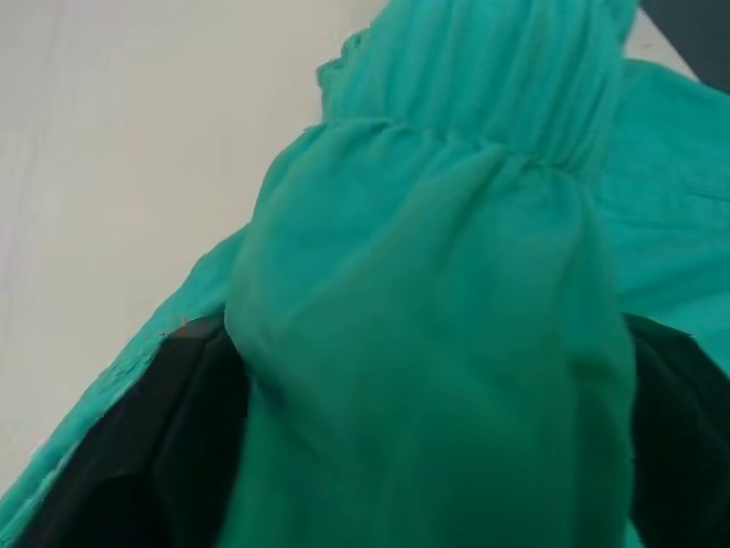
**What's the depth of pixel (251, 301) in this frame in m? Answer in a sentence.**
The camera is 0.079 m from pixel (251, 301).

**Say whether pixel (685, 337) is located less than 0.2 m from the camera that shot this. Reply YES or NO.**
YES

**How far does pixel (304, 168) lie from the point of view of this shot in m? Answer in a sentence.**
I'd estimate 0.084 m.

**Let me know whether pixel (557, 39) is farther from the camera than 0.06 m. Reply YES or NO.**
YES

**Given 0.03 m, is pixel (635, 351) nearer the camera than that? Reply YES or NO.**
NO

